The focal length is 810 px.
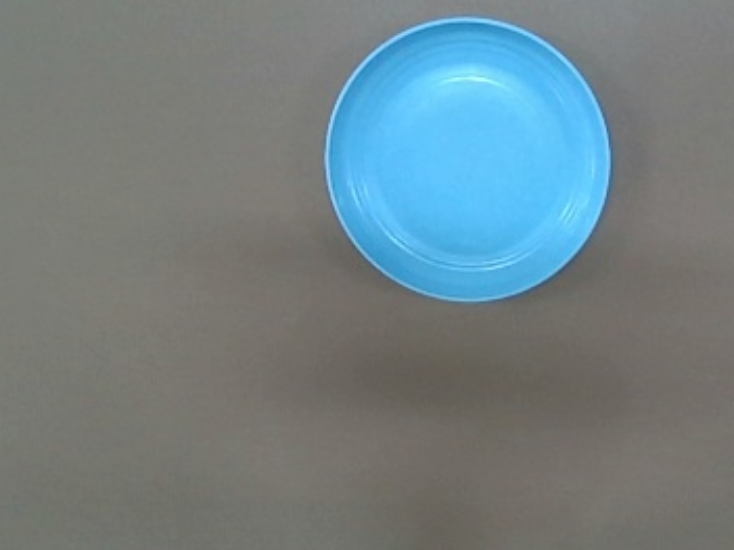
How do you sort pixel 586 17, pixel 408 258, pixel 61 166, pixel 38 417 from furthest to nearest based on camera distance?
1. pixel 38 417
2. pixel 61 166
3. pixel 408 258
4. pixel 586 17

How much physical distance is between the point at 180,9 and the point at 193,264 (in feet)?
0.608

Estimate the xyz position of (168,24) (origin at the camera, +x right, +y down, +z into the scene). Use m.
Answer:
(-0.137, -0.176, 0.595)

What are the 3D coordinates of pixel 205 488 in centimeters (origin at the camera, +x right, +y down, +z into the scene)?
(-13.1, 17.7, 69.6)

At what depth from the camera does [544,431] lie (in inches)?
24.84

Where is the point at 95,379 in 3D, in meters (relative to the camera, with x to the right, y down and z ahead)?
(-0.214, 0.084, 0.684)

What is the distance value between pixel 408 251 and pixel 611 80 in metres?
0.190

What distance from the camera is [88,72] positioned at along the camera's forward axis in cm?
61.5

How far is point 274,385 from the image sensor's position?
65.9 centimetres

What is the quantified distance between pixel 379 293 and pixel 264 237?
9.6 centimetres

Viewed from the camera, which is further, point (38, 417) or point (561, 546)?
point (38, 417)

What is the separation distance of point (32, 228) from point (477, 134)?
34.7cm

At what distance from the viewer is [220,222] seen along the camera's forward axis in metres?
0.629

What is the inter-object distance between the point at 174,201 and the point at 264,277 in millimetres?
86

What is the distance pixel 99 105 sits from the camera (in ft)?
2.036

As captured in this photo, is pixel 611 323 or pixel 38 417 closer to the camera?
pixel 611 323

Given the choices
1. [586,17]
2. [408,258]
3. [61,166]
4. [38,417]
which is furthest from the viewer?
[38,417]

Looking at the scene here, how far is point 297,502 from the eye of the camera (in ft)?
2.251

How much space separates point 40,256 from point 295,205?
0.205 m

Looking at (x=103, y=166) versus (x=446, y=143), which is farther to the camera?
(x=103, y=166)

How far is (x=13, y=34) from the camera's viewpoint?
61.7 centimetres

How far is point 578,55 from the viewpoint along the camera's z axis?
54.9 cm

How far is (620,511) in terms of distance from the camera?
0.639 meters
